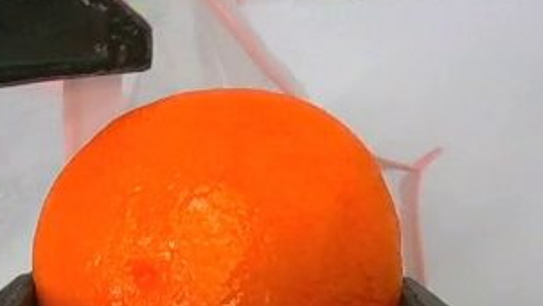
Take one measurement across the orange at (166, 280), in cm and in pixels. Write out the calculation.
True size ≈ 6.8 cm
Endpoints: (35, 280), (400, 280)
Size in pixels = 400 − 35 = 365 px
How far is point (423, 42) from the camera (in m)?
0.548
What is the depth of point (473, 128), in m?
0.493
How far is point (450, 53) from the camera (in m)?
0.537
